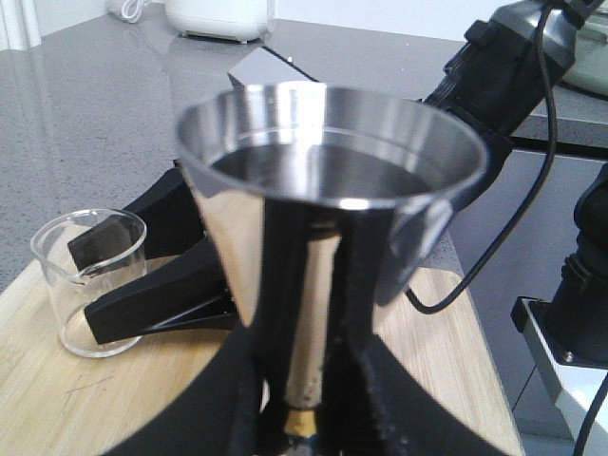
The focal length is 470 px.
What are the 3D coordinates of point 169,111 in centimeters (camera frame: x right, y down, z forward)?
(-16.8, -12.1, 58.6)

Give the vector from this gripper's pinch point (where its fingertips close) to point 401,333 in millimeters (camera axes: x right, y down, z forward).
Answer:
(57, 40, 158)

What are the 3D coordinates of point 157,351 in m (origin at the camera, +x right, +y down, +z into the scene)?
(-0.076, 0.074, 0.244)

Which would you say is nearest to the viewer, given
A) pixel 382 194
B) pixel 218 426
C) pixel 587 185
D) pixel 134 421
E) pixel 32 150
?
pixel 218 426

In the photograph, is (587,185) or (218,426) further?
(587,185)

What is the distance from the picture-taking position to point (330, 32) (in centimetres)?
116.1

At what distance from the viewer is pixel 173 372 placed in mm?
234

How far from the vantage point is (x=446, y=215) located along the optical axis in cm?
6.2

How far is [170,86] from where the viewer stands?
0.67m

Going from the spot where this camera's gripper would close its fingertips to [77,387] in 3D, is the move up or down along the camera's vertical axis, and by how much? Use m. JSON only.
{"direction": "down", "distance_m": 0.050}

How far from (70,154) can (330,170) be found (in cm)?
43.8

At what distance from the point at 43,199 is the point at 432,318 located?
12.51 inches

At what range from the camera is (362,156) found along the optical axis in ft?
0.30

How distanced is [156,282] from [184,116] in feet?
0.49

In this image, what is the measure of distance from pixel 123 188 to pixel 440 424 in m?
0.40

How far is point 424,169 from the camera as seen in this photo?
3.51 inches

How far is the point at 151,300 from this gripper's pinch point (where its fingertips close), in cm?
12.2

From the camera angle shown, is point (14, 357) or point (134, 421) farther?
point (14, 357)

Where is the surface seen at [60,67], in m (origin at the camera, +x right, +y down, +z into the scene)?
(-0.353, -0.203, 0.684)

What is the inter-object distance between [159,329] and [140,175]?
24.6cm

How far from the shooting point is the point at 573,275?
415 millimetres

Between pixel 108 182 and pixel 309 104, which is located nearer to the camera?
pixel 309 104

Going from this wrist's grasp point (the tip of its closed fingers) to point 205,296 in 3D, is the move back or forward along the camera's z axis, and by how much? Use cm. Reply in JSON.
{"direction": "forward", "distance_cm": 11.2}

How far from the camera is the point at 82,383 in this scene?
22.4 cm

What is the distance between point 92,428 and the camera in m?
0.20

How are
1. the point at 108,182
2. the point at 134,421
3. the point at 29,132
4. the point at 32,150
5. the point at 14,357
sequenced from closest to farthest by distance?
the point at 134,421 → the point at 14,357 → the point at 108,182 → the point at 32,150 → the point at 29,132
